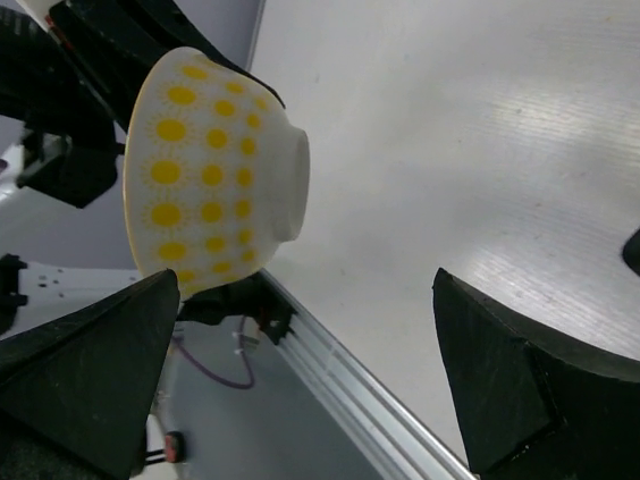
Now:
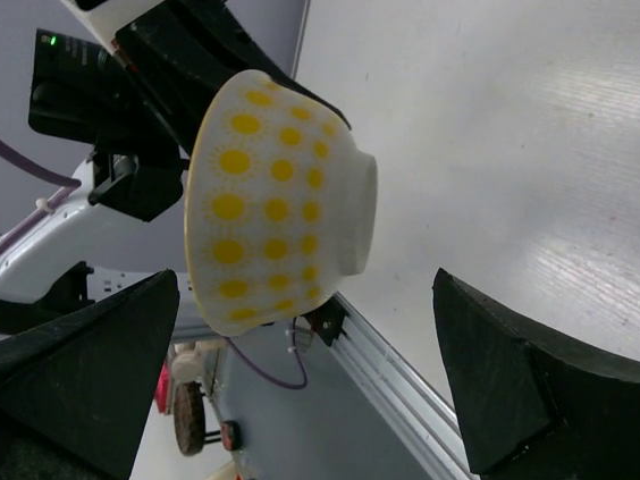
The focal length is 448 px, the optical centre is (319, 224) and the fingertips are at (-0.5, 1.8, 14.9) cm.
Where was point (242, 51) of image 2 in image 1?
[179, 32]
